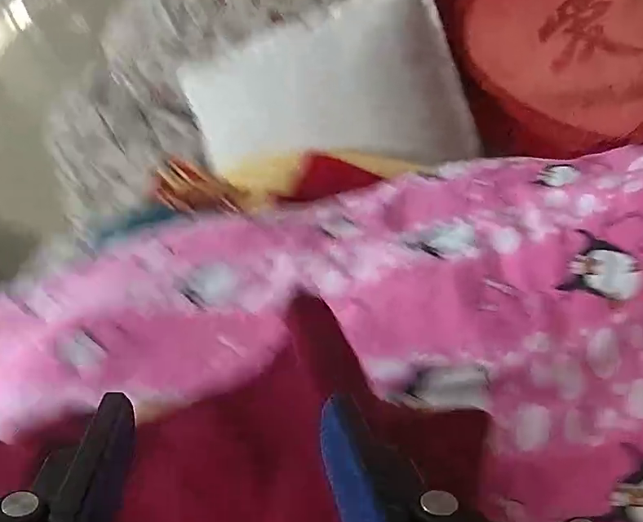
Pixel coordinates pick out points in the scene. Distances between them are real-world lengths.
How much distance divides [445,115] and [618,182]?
0.353m

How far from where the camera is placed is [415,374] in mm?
254

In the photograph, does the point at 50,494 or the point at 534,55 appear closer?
the point at 50,494

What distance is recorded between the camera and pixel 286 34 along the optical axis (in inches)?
26.46

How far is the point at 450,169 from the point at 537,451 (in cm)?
30.0

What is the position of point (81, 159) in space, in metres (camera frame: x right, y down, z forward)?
(-0.451, -0.199, 0.869)

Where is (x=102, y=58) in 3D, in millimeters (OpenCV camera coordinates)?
(-402, -396, 842)

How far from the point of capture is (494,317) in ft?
0.869

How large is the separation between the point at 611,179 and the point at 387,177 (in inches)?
11.74

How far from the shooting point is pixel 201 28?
0.739 metres

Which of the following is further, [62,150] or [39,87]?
[39,87]

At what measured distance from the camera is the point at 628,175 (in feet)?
0.935

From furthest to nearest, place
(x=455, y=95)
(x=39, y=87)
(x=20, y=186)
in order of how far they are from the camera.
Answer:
(x=20, y=186), (x=39, y=87), (x=455, y=95)

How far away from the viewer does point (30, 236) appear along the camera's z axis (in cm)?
145.3

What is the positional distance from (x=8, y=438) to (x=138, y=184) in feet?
2.011

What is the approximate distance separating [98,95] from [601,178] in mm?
839

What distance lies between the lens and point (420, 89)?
0.606 meters

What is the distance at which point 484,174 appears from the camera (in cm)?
41.2

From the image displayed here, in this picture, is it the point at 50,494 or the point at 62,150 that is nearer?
the point at 50,494

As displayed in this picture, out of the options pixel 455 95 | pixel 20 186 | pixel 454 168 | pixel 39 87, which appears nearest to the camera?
pixel 454 168

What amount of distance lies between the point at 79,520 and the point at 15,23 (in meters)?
1.331

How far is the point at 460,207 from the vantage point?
14.82 inches

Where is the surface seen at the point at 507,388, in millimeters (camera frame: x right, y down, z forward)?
(93, 60, 231)
